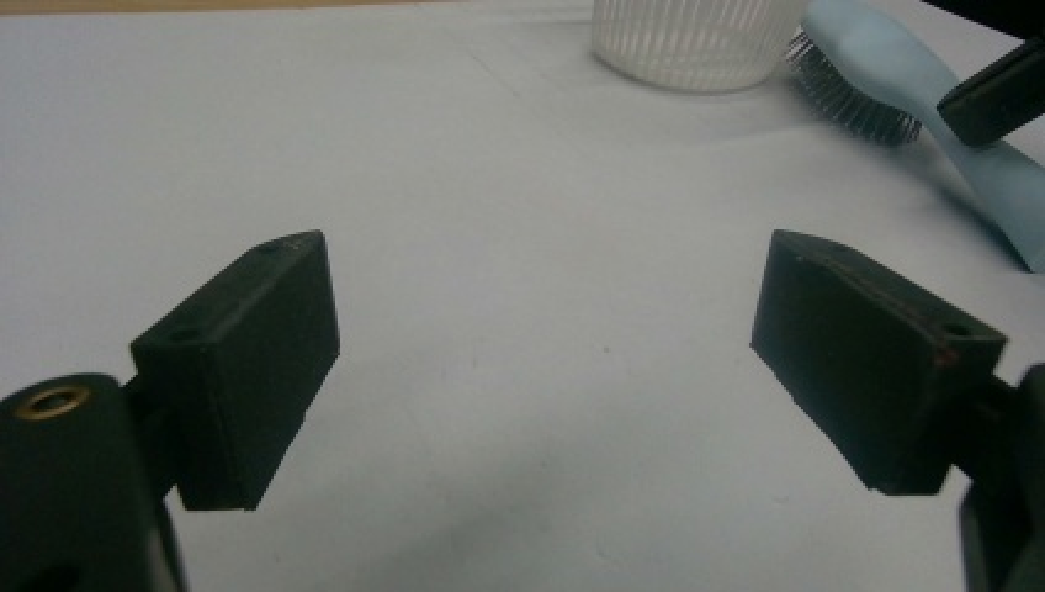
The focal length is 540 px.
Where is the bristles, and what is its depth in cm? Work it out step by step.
Location: (851, 104)
Edge pixels: (790, 55), (904, 145)
Span in the image = sqrt((904 - 790)^2 + (145 - 55)^2) = 145 px
Actual span: about 8.8 cm
Depth = focal length * actual span / span in the image = 540 * 8.8 / 145 = 32.8 cm
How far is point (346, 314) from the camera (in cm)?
16.6
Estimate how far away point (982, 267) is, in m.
0.232
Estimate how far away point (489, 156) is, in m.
0.244
